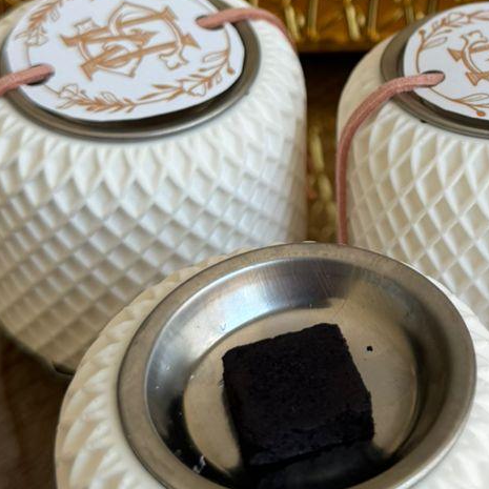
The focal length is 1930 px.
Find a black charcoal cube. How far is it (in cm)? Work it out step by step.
Location: (297, 396)
Opposite edges: (229, 409), (364, 384)
Apparent span = √((364 - 229)² + (409 - 384)²) = 137 px
True span ≈ 2.3 cm
Depth = focal length × true span / apparent span = 1930 × 2.3 / 137 = 32.4 cm
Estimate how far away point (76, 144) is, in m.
0.382
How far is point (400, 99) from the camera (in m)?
0.390
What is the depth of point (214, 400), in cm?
33.8
